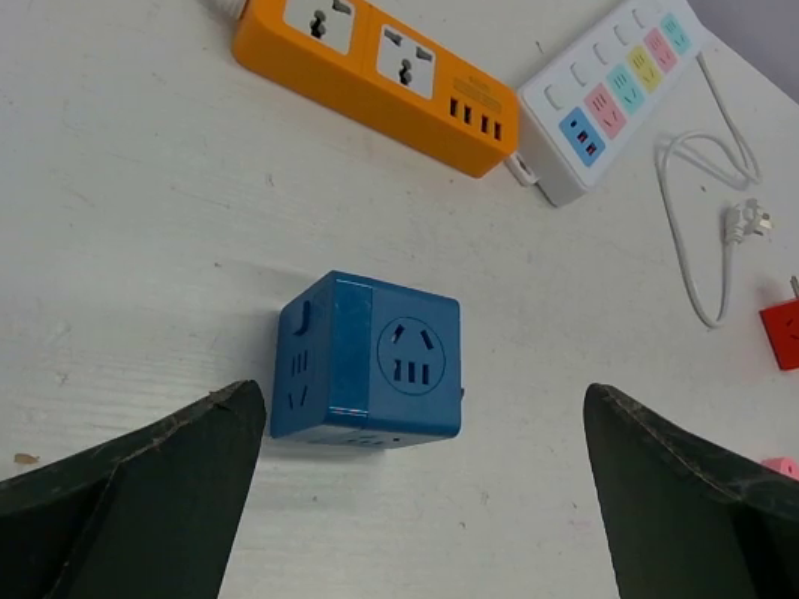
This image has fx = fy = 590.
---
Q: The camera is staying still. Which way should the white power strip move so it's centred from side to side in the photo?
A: left
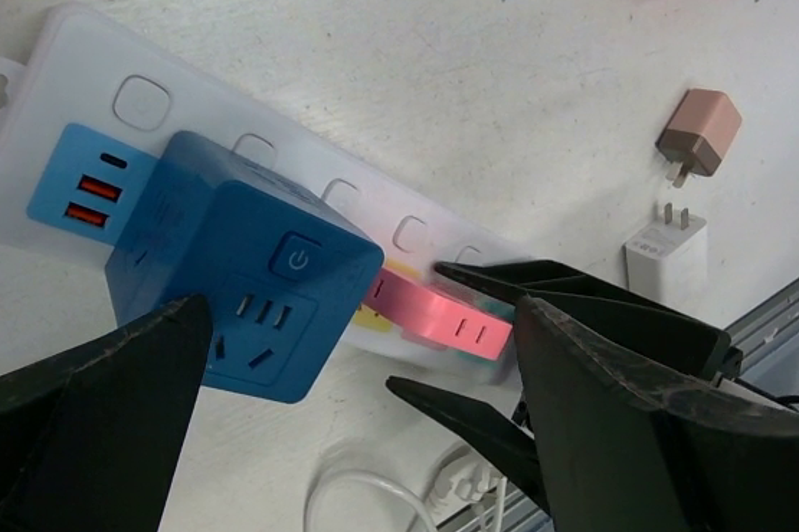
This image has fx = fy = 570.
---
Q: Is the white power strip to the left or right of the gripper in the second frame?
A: left
